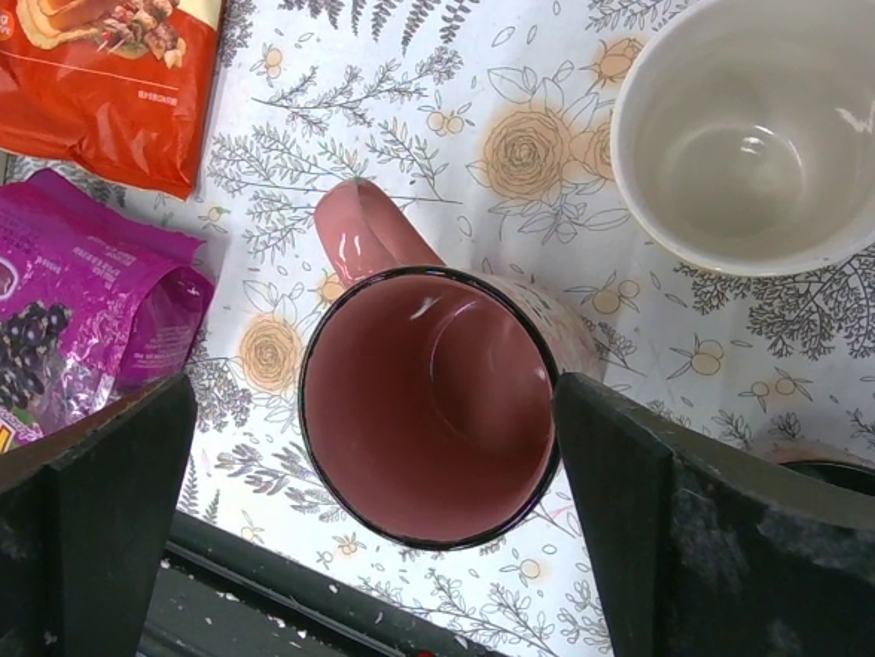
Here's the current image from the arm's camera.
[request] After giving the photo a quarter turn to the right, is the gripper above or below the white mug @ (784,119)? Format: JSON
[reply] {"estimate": "above"}
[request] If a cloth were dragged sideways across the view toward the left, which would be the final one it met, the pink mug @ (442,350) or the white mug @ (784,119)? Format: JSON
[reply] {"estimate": "the pink mug"}
